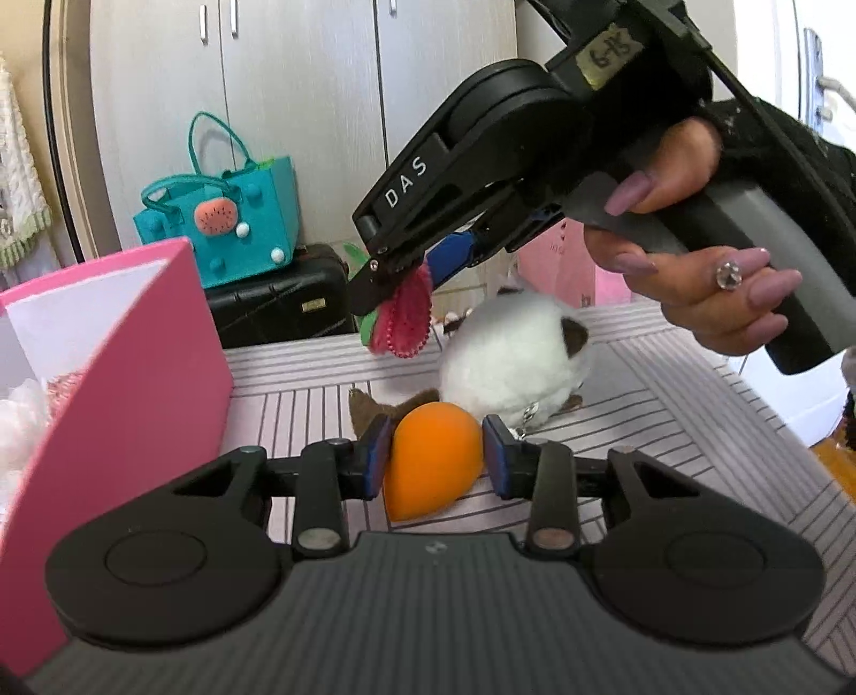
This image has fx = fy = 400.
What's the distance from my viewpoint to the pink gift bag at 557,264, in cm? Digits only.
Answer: 73.2
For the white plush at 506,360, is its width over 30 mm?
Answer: Yes
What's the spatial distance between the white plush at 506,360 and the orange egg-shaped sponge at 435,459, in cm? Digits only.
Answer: 6.5
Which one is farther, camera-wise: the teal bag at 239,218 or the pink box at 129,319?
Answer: teal bag
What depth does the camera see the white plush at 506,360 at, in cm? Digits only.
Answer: 19.0
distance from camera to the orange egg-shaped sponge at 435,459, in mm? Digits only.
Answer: 147
